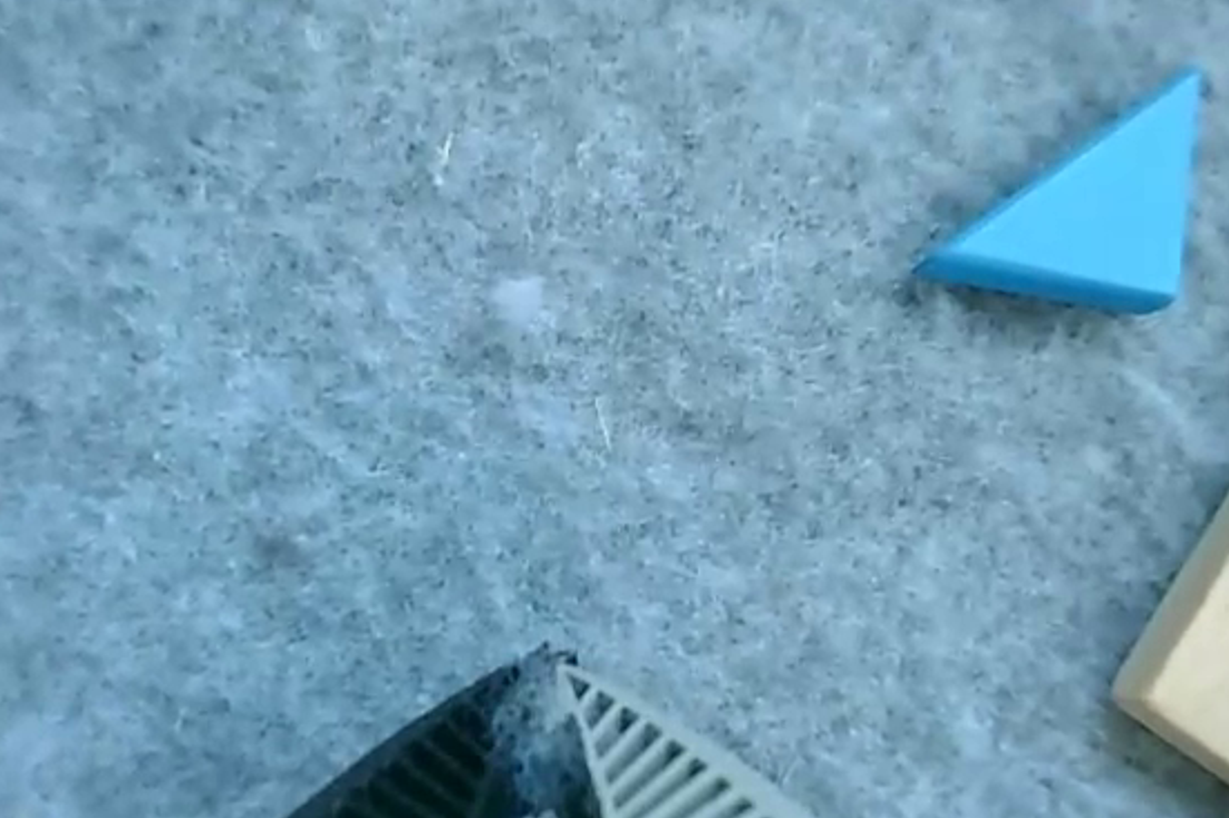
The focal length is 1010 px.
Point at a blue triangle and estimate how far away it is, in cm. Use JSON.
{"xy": [1091, 235], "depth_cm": 13.1}
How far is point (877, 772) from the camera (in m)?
0.132
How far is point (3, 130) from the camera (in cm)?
13.2
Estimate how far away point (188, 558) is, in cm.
12.8
